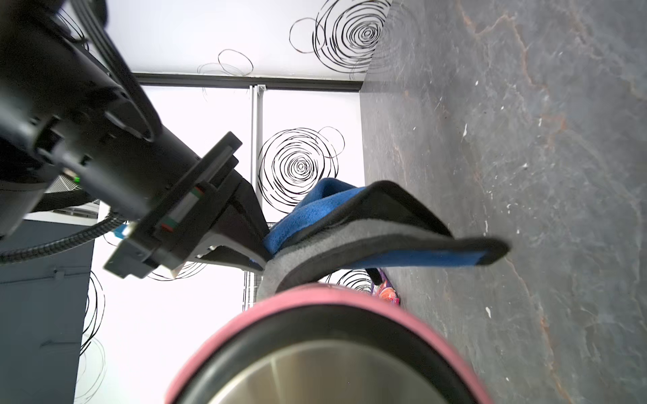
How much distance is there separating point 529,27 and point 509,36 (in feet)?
0.08

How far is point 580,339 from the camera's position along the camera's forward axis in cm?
18.6

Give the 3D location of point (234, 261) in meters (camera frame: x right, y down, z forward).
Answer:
(-0.070, 0.043, 0.182)

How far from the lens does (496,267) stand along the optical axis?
0.27 m

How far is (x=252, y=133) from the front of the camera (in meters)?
0.85

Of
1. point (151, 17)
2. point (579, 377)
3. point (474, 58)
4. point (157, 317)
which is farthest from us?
point (157, 317)

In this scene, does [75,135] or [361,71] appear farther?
[361,71]

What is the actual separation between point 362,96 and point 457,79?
0.56m

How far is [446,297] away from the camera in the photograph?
363 millimetres

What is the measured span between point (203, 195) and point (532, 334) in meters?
0.32

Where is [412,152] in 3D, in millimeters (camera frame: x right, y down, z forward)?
(188, -100, 465)

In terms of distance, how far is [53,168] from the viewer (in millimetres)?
123

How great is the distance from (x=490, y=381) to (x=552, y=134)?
0.894 feet

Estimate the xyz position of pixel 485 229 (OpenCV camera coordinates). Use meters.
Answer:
(0.205, 0.029, 0.282)

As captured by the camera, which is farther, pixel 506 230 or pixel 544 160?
pixel 506 230

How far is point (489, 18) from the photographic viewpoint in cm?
27.3

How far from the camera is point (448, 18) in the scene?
0.35m

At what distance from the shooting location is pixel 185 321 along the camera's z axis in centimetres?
74.8

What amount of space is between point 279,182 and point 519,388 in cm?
76.4

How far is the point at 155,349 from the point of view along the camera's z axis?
28.71 inches

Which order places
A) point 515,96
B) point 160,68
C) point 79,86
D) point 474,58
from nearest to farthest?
point 79,86 → point 515,96 → point 474,58 → point 160,68

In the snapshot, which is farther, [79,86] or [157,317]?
[157,317]

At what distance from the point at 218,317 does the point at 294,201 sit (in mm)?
445
